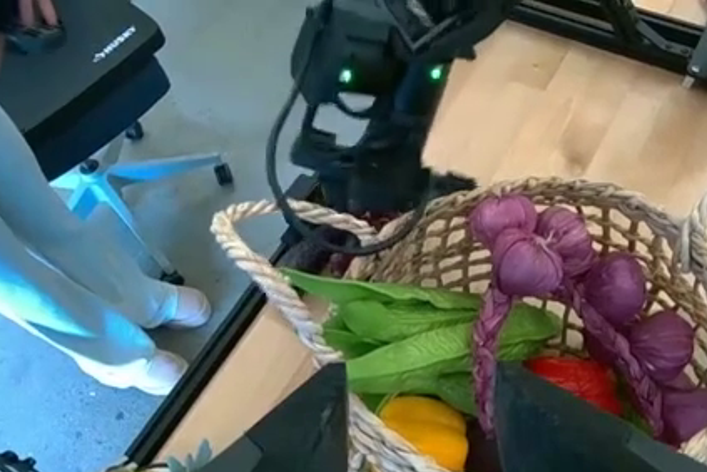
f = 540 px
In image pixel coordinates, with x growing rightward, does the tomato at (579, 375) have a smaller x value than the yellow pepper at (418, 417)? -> no
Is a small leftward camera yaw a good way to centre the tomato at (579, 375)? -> no
